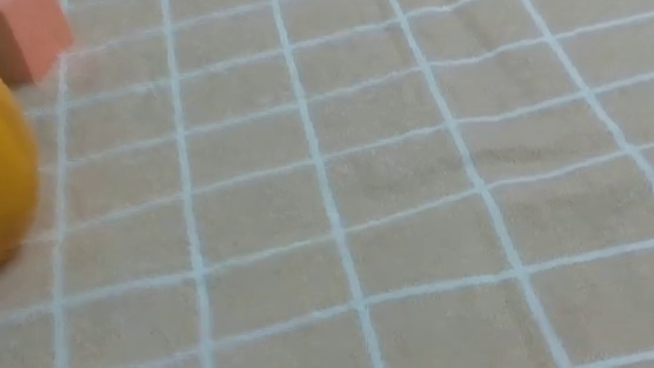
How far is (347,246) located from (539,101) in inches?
3.59

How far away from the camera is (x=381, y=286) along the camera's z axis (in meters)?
0.330

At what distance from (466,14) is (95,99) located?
0.508 feet

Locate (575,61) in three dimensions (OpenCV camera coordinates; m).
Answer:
(0.090, -0.044, 0.398)

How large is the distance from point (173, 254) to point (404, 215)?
79 millimetres

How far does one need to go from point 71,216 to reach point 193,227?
0.051 metres

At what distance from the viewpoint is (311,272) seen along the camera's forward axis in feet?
1.120

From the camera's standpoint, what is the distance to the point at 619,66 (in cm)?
39.0

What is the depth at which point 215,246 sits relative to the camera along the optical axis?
360 mm

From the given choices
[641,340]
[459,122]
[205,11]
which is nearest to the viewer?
[641,340]

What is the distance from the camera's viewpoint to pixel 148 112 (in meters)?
0.429

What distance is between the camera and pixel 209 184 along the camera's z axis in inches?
15.22

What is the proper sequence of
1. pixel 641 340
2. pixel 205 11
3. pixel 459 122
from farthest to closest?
pixel 205 11 > pixel 459 122 > pixel 641 340

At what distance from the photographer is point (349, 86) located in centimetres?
41.5

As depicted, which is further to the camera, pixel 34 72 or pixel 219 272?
pixel 34 72

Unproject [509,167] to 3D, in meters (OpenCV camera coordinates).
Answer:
(0.060, -0.005, 0.360)

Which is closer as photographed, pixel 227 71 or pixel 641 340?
pixel 641 340

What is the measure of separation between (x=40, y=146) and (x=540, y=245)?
0.207m

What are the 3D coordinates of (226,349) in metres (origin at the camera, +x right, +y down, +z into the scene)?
(-0.031, 0.051, 0.323)

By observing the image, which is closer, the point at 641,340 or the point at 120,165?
the point at 641,340

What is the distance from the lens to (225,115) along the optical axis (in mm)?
416

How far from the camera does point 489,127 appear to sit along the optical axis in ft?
1.243

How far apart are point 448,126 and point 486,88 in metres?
0.024
